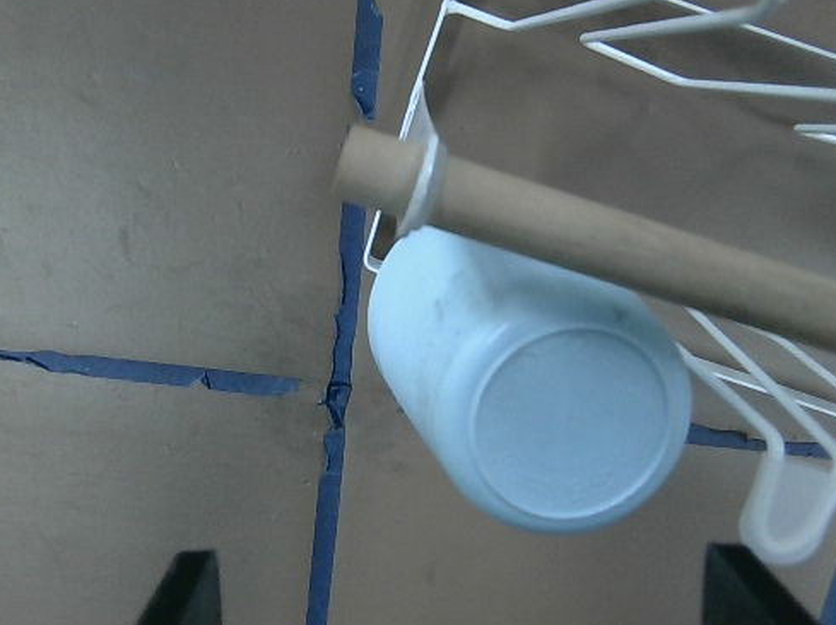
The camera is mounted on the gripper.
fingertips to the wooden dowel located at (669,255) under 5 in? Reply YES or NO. YES
